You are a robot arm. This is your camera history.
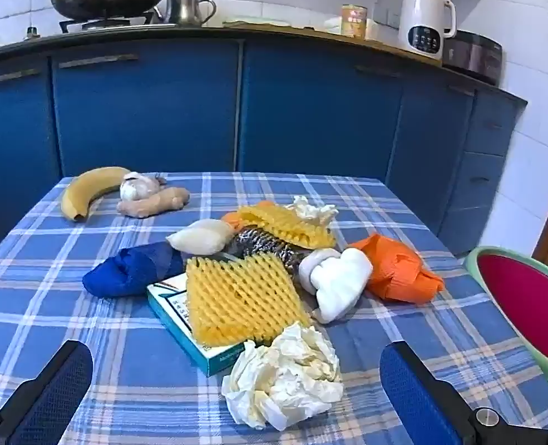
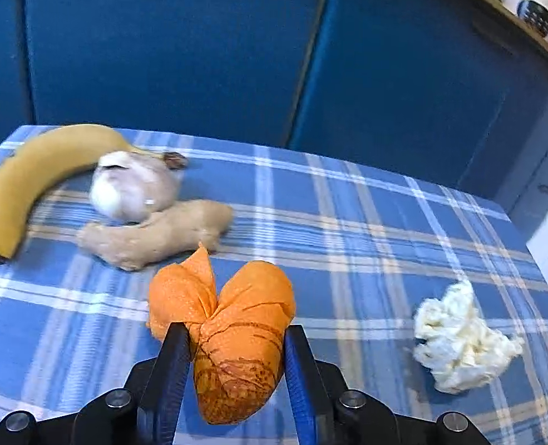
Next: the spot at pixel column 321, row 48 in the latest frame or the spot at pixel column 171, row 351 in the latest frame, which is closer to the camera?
the spot at pixel column 171, row 351 in the latest frame

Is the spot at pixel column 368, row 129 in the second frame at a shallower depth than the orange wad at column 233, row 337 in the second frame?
no

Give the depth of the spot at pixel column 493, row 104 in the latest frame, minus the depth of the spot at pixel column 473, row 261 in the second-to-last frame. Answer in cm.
20.4 cm

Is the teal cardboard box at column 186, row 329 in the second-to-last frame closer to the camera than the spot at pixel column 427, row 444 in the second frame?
no

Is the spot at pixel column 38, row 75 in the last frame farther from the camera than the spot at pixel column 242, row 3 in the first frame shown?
no

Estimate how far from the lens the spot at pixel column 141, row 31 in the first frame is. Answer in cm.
53.6 cm

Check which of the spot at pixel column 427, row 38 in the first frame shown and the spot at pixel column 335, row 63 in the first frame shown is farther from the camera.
the spot at pixel column 427, row 38 in the first frame shown

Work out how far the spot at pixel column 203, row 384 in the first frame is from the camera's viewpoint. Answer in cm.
20.6 cm

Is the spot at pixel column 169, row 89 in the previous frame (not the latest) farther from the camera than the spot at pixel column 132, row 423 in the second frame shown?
yes

